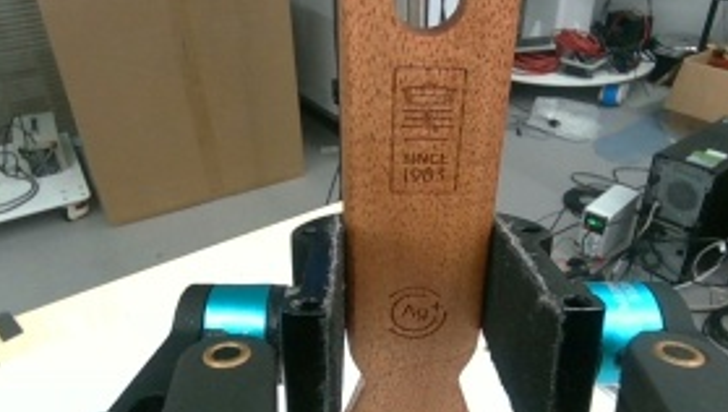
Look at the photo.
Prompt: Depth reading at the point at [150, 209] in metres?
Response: 2.02 m.

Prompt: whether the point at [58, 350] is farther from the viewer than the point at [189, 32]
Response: No.

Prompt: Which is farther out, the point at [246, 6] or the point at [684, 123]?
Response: The point at [684, 123].

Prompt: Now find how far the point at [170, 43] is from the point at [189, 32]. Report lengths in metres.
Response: 0.07 m.

